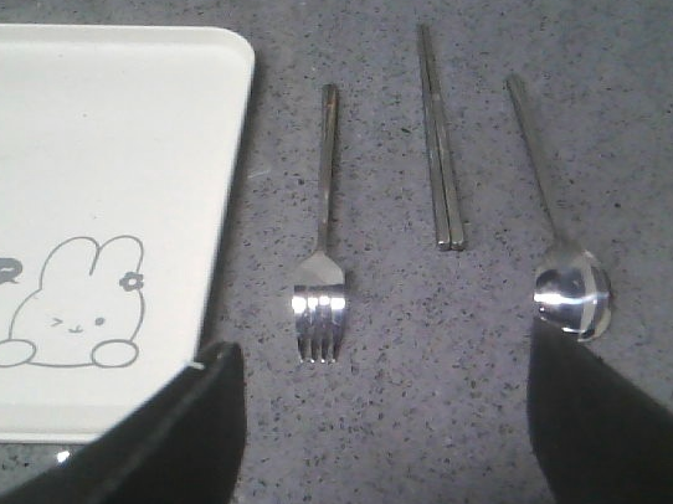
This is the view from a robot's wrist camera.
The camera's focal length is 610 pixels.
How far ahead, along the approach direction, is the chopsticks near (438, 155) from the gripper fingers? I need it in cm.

24.3 cm

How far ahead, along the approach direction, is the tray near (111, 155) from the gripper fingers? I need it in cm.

24.0 cm

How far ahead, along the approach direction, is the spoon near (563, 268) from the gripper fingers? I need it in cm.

17.9 cm

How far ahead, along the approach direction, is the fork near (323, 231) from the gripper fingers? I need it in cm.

19.6 cm

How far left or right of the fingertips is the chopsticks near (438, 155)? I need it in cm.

3.0 cm right

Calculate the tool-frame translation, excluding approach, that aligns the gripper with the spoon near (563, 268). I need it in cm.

8.8 cm right; 6.1 cm down

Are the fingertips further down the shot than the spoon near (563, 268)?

yes

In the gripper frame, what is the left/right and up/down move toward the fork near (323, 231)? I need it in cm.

3.3 cm left; 4.8 cm down

